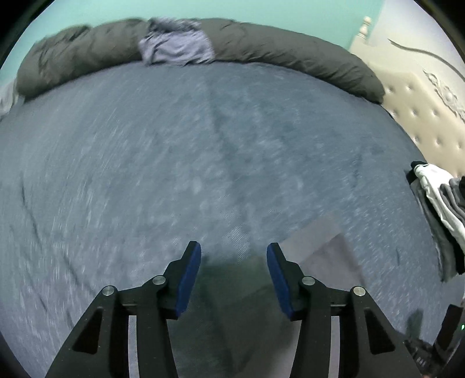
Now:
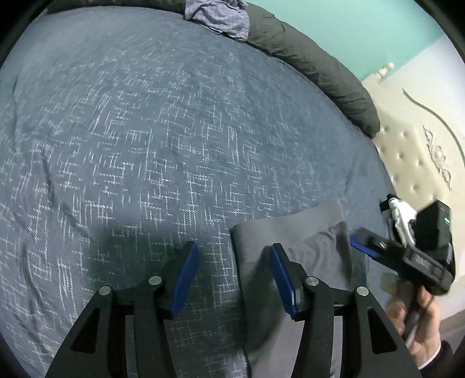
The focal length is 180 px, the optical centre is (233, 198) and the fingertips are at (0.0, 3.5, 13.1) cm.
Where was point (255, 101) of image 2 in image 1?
[226, 131]
